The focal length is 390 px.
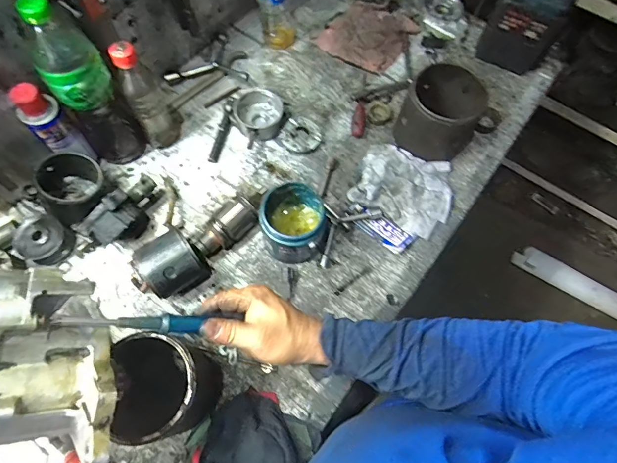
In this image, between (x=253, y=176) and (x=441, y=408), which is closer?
(x=441, y=408)

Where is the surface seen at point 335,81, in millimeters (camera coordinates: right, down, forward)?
(52, -287, 752)

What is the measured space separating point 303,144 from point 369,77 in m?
0.21

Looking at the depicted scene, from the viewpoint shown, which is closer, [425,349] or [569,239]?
[425,349]

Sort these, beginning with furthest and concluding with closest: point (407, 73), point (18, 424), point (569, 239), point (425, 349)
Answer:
1. point (569, 239)
2. point (407, 73)
3. point (425, 349)
4. point (18, 424)

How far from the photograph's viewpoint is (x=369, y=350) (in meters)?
0.41

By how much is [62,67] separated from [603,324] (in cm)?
182.0

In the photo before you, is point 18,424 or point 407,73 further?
point 407,73

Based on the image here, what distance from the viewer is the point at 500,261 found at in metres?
1.55

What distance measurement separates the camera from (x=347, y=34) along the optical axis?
78.3 centimetres

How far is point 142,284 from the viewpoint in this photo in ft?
1.70

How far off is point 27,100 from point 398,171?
0.54 m

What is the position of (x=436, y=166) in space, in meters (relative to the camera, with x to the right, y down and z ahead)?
(0.218, -0.111, 0.669)

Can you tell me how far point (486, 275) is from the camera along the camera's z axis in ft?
5.08

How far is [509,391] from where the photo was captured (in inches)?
15.07

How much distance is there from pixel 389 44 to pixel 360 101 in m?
0.14

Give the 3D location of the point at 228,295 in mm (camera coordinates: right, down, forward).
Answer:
(-86, 69, 418)

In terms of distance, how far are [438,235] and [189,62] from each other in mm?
559

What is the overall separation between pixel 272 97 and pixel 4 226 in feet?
1.52

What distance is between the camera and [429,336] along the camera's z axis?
1.353ft

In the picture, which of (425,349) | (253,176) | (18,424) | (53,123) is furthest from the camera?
(253,176)

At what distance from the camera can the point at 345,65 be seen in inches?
30.11

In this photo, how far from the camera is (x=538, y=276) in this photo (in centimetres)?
152.8
